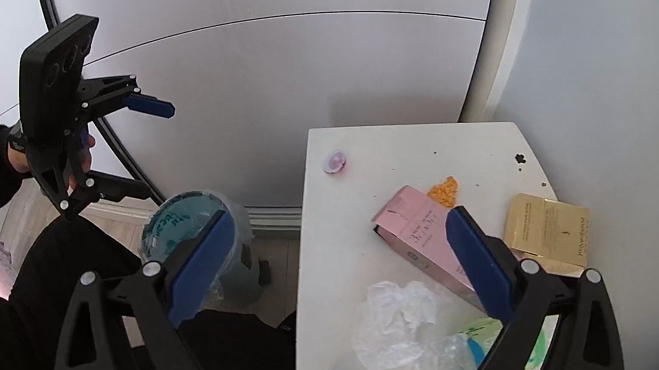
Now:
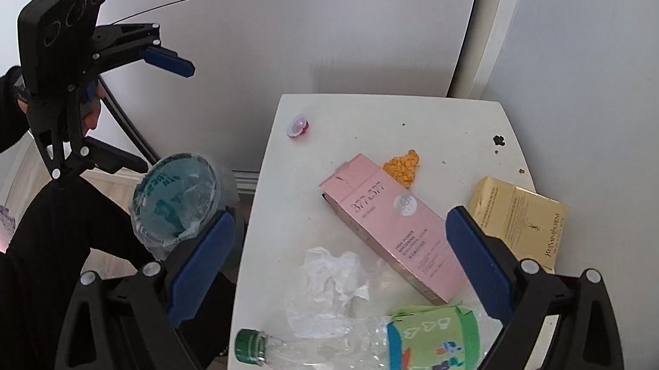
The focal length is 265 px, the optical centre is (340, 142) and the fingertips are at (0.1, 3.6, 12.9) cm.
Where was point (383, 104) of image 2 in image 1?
[411, 134]
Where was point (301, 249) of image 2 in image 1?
[361, 285]
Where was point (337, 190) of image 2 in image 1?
[392, 223]
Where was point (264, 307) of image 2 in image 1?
[331, 348]
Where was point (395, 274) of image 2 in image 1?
[454, 296]
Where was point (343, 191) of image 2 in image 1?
[399, 223]
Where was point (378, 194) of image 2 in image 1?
[433, 222]
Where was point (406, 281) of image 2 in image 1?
[464, 300]
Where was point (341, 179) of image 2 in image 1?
[393, 212]
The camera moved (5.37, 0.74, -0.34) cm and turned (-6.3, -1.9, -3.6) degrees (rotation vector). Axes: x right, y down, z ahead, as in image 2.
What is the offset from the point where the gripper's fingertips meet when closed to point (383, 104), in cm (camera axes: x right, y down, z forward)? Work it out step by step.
In image 1: (411, 134)
Lens distortion: small
With the camera's turn undone = (411, 134) rotated by (6.3, 1.9, 3.6) degrees = (422, 109)
Disparity in x = 422 - 383 = 39 px
Pixels from centre = 422 - 340 = 82 px
Depth = (focal length * move right - pixels from centre * move ahead) / disparity = (265 * 5.37 - 82 * (-0.34)) / 39 = (1423.05 - (-27.88)) / 39 = 1450.93 / 39 = 37.2 cm
Right of the camera = (x - centre x) * depth / focal length = (383 - 340) * 37.2 / 265 = 6.0 cm
Down from the camera = (y - centre y) * depth / focal length = (104 - 142) * 37.2 / 265 = -5.3 cm
From the fingertips = (right, down, depth) - fingertips = (6.0, -5.3, 37.2) - (0.1, 3.6, 12.9) = (5.9, -8.9, 24.3) cm
Between the fingers? no
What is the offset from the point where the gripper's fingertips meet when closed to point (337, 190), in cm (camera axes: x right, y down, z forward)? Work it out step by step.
In image 1: (392, 223)
Lens distortion: small
With the camera's turn undone = (392, 223) rotated by (6.3, 1.9, 3.6) degrees = (395, 196)
Disparity in x = 395 - 337 = 58 px
Pixels from centre = 395 - 340 = 55 px
Depth = (focal length * move right - pixels from centre * move ahead) / disparity = (265 * 5.37 - 55 * (-0.34)) / 58 = (1423.05 - (-18.7)) / 58 = 1441.75 / 58 = 24.9 cm
Right of the camera ≈ -0.4 cm
Down from the camera ≈ 4.6 cm
From the fingertips = (right, down, depth) - fingertips = (-0.4, 4.6, 24.9) - (0.1, 3.6, 12.9) = (-0.5, 1.0, 12.0) cm
Between the fingers? no
